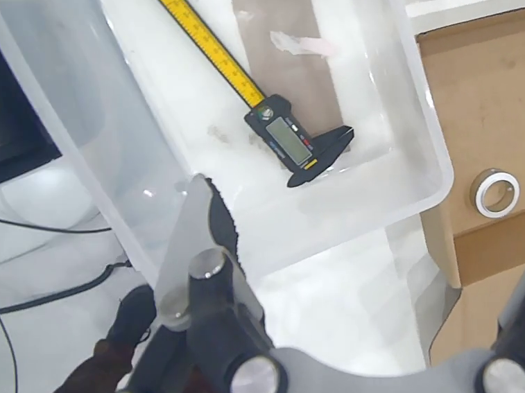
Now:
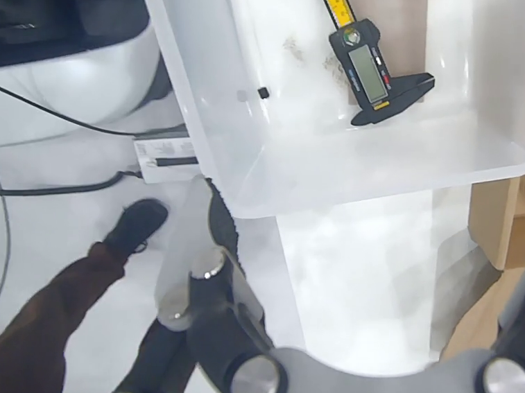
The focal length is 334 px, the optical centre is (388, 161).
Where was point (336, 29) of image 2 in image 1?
[250, 109]
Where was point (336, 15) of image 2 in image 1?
[246, 97]
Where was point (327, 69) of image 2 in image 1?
[253, 145]
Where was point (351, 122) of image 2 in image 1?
[288, 185]
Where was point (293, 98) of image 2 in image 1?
[230, 176]
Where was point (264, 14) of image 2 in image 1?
[183, 111]
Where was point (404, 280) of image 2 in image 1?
[383, 316]
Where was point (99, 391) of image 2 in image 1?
out of view
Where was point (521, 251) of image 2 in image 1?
[485, 264]
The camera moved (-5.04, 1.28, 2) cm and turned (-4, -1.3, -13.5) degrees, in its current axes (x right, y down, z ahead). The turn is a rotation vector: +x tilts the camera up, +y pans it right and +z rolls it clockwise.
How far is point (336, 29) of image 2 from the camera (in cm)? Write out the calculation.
Match in image 1: (250, 109)
Lens distortion: small
Without the rotation = (250, 109) rotated by (4, 1.3, 13.5) degrees = (275, 55)
Disparity in x = 275 - 336 = -61 px
Pixels from centre = 275 - 388 = -113 px
Depth = (focal length · move right - pixels from centre · move ahead) / disparity = (334 · (-5.04) - (-113) · 2) / (-61) = (-1683.36 - (-226)) / (-61) = -1457.36 / (-61) = 23.9 cm
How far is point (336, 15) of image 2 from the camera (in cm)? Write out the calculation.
Match in image 1: (246, 97)
Lens distortion: small
Without the rotation = (246, 97) rotated by (4, 1.3, 13.5) degrees = (274, 42)
Disparity in x = 274 - 336 = -62 px
Pixels from centre = 274 - 388 = -114 px
Depth = (focal length · move right - pixels from centre · move ahead) / disparity = (334 · (-5.04) - (-114) · 2) / (-62) = (-1683.36 - (-228)) / (-62) = -1455.36 / (-62) = 23.5 cm
